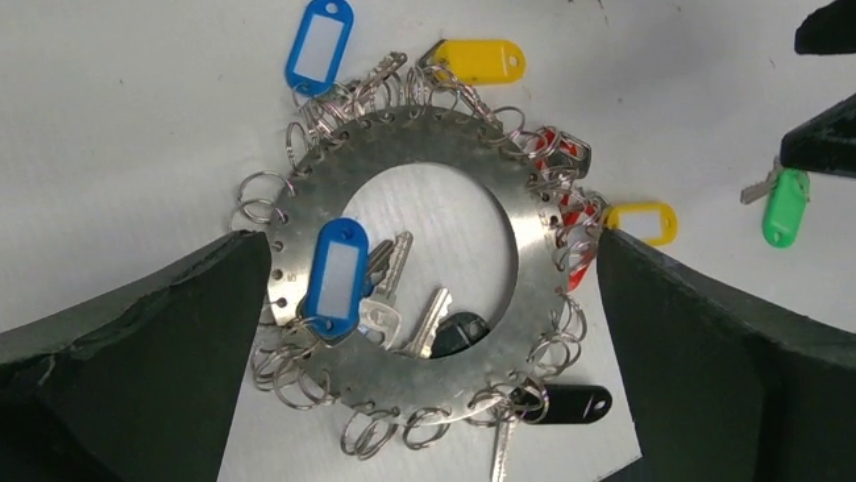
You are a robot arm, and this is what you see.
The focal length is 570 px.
1. If the photo were rotated 90 degrees counterclockwise, would the yellow tag at (483, 61) appear below or above the blue tag at (328, 15)?
above
2. Which side of the blue-tagged key at (336, 281) would I tap, right or left as seen in the image, to move it closer to the yellow tag at (483, 61)?
left
3. If this photo were rotated 180 degrees, which would then sit nearer the bottom edge, the blue-tagged key at (336, 281) or the blue tag at (328, 15)?
the blue tag
